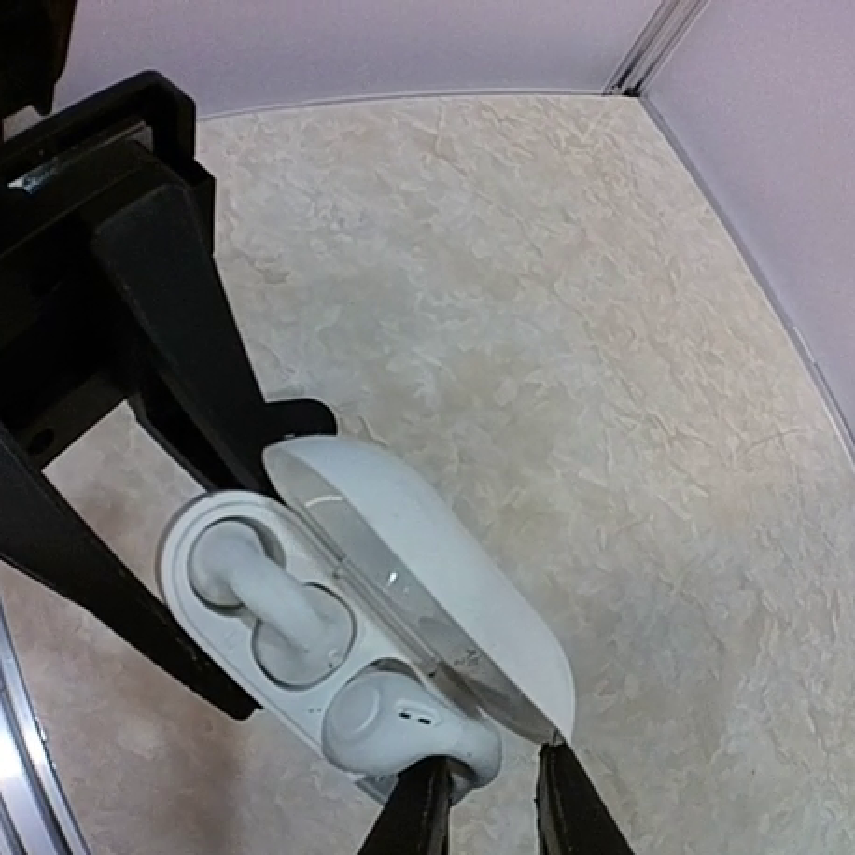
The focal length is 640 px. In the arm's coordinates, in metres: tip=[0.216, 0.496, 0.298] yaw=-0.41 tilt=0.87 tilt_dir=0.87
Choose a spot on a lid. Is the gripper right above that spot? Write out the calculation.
Lid: pixel (426, 577)
Going straight down, the gripper lands at: (492, 772)
Gap right in the image: about -0.016 m
Gap up in the image: about 0.028 m
Image right, in the arm's axes = (cos(yaw), sin(yaw)) = (cos(-0.41), sin(-0.41)) = (0.917, -0.399)
Image up, in the arm's axes = (-sin(yaw), cos(yaw)) = (0.399, 0.917)
Move = gap right * image right + gap up * image up = -0.016 * (0.917, -0.399) + 0.028 * (0.399, 0.917) = (-0.003, 0.032) m
Target = tip + move = (0.216, 0.496) + (-0.003, 0.032) = (0.213, 0.528) m
Length of the move = sqrt((-0.003)^2 + 0.032^2) = 0.032 m
Lined up (within 0.02 m)? 0.032 >= 0.02, so no
